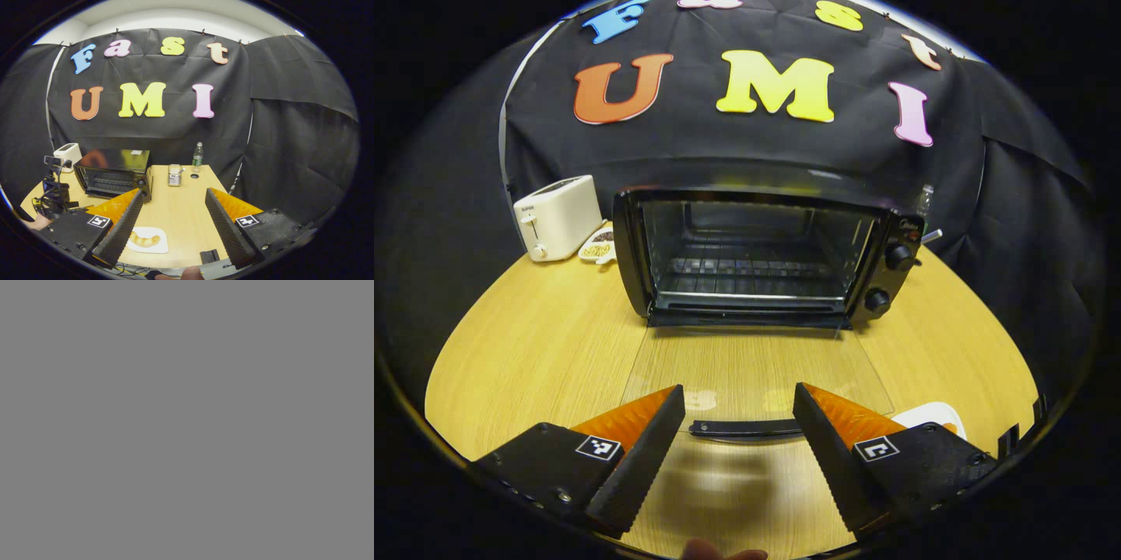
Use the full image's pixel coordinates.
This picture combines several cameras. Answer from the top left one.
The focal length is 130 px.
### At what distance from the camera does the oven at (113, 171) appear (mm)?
That's 406mm.

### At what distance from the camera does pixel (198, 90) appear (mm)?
That's 927mm.

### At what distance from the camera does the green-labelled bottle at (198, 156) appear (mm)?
That's 782mm.

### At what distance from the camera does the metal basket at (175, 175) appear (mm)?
That's 658mm.

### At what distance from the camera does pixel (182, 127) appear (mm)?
That's 958mm.

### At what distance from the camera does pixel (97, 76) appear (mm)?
That's 686mm.

